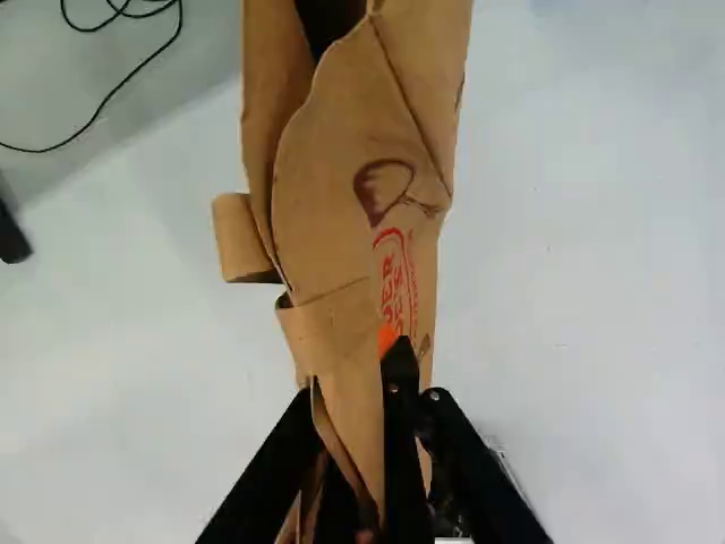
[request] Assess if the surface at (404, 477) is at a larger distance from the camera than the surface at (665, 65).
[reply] nope
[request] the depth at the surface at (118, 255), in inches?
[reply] 26.4 inches
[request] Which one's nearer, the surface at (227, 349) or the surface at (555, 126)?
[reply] the surface at (555, 126)
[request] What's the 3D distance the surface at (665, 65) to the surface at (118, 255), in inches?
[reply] 53.9 inches
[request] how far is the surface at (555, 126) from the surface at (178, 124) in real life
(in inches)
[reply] 33.6 inches
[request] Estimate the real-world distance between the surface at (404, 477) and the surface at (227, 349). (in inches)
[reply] 29.5 inches
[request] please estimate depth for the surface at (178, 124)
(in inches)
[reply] 24.0 inches
